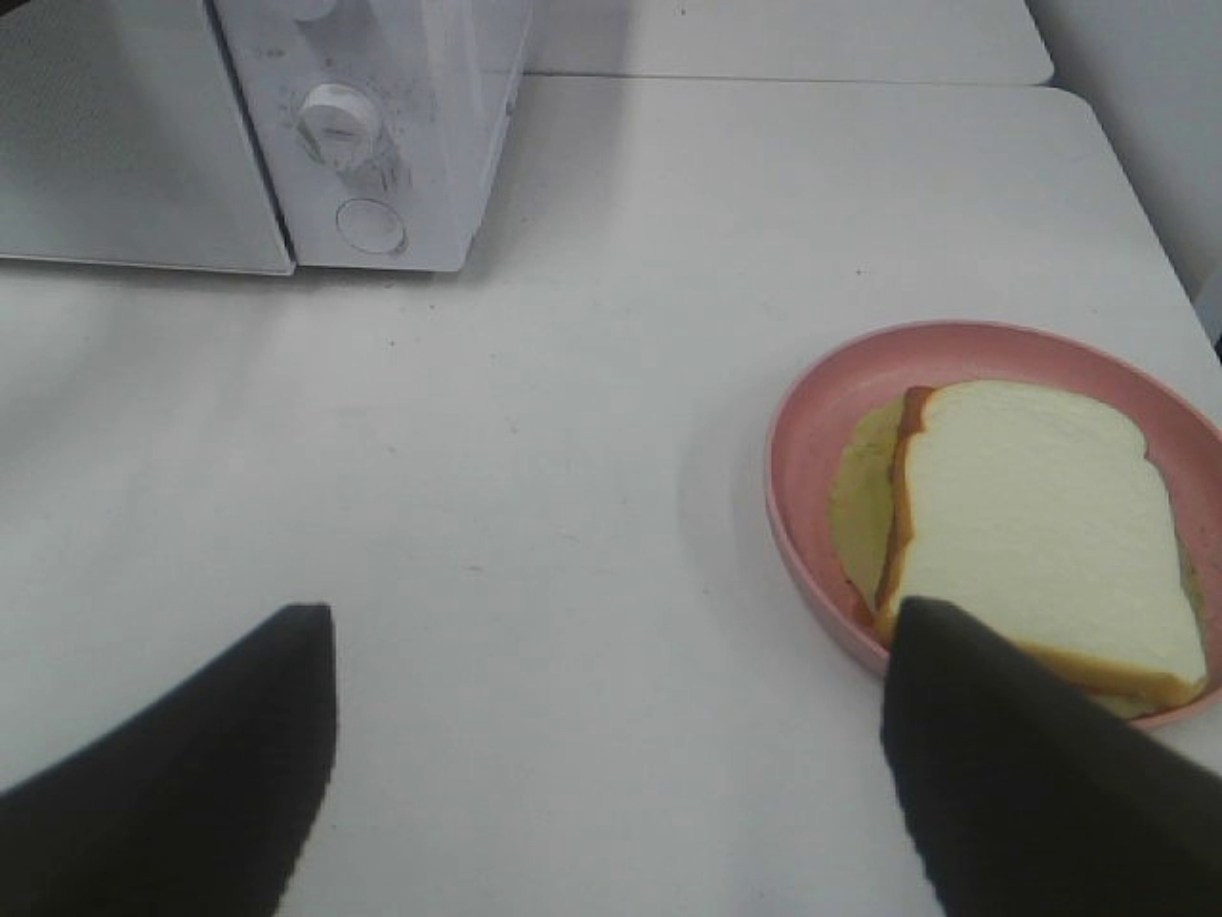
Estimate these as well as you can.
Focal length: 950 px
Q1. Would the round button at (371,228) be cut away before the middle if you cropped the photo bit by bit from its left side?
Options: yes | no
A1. yes

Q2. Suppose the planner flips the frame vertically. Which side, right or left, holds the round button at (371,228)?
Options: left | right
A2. left

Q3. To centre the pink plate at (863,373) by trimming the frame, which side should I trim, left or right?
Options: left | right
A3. left

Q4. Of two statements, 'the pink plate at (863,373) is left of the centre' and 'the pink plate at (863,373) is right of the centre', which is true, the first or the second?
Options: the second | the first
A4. the second

